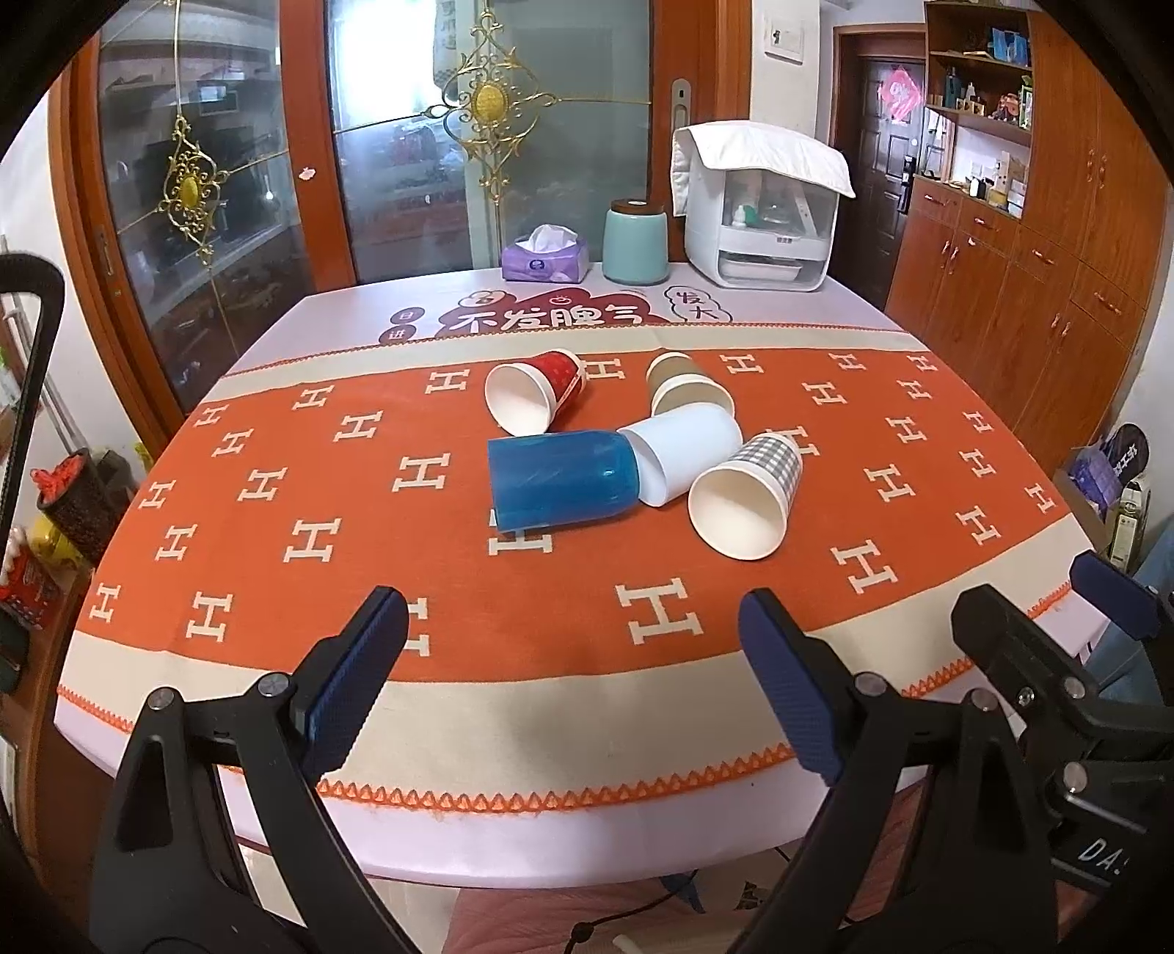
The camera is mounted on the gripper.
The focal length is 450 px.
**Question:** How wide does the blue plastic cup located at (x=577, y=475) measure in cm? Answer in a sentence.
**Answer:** In reality, the blue plastic cup located at (x=577, y=475) is 6.5 centimetres wide.

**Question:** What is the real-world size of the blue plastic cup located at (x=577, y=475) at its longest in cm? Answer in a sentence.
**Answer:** A ruler laid along the blue plastic cup located at (x=577, y=475) would read about 10.4 centimetres.

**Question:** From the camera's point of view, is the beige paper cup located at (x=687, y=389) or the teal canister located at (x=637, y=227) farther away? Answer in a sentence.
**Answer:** Of the teal canister located at (x=637, y=227) and the beige paper cup located at (x=687, y=389), the one sitting further away is the teal canister.

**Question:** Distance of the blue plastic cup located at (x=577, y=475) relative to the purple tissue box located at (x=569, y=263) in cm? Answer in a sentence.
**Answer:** distance from the purple tissue box located at (x=569, y=263) to the blue plastic cup located at (x=577, y=475) is roughly 51.3 centimetres

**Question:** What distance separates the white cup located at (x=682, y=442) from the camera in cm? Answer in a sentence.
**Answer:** Measured from the camera, the white cup located at (x=682, y=442) is 32.8 centimetres away.

